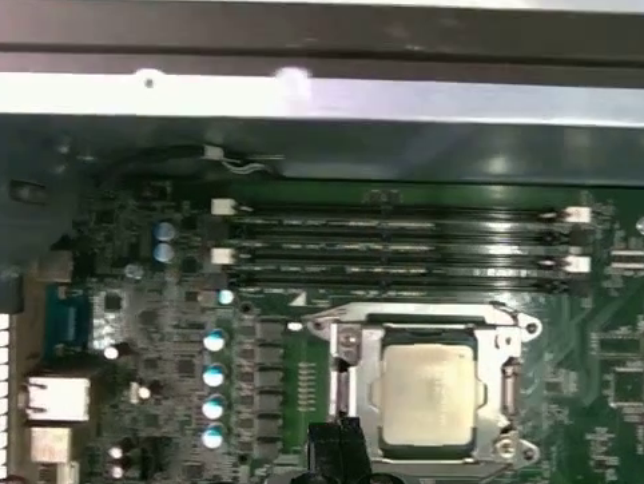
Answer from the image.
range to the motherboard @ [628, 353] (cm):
24.0
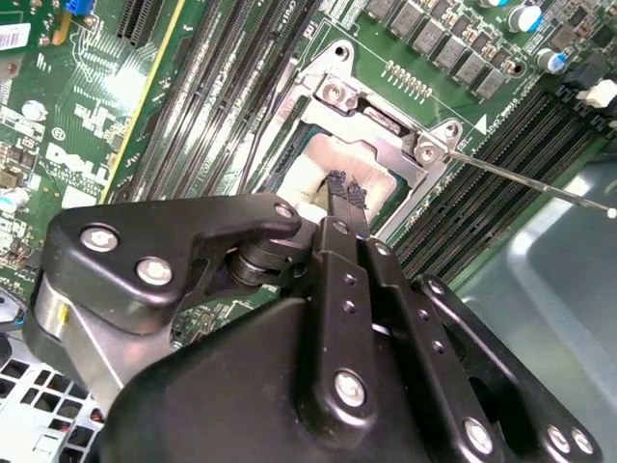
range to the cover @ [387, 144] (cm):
15.5
